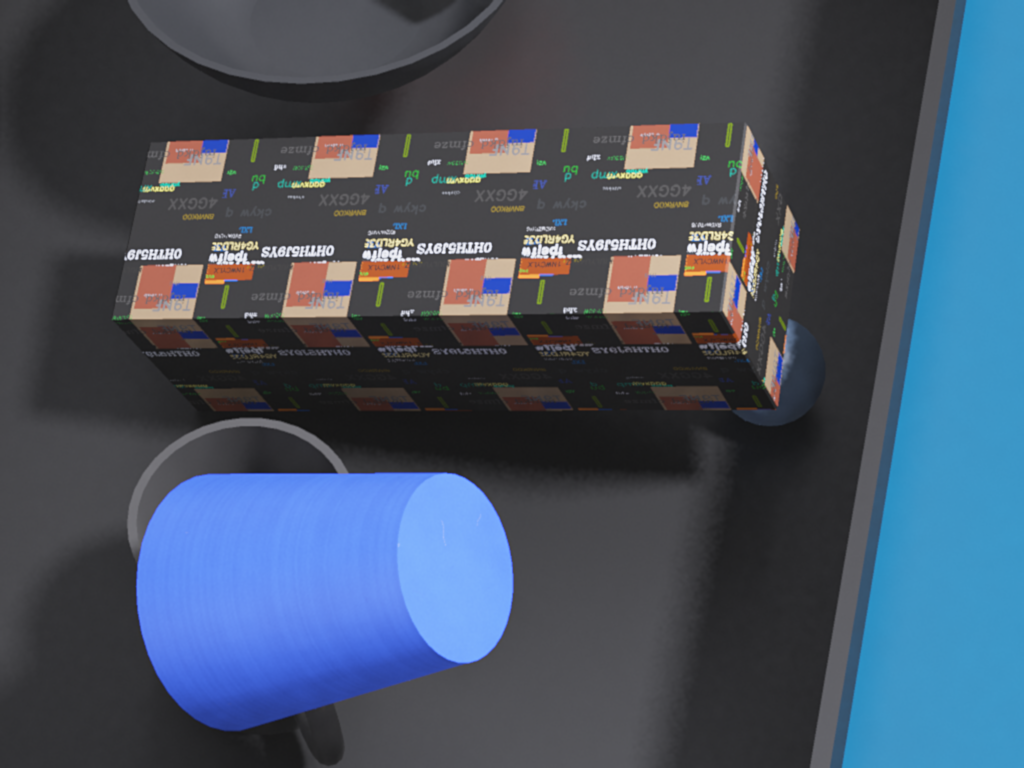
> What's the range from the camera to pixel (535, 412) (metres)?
1.16
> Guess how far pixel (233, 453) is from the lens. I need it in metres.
1.07
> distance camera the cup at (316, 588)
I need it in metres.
0.93
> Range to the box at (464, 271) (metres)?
1.06
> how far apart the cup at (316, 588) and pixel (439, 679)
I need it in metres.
0.18
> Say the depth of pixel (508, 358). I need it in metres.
1.08
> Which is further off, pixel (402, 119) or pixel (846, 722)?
pixel (402, 119)
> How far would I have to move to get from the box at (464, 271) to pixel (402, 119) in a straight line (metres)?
0.19
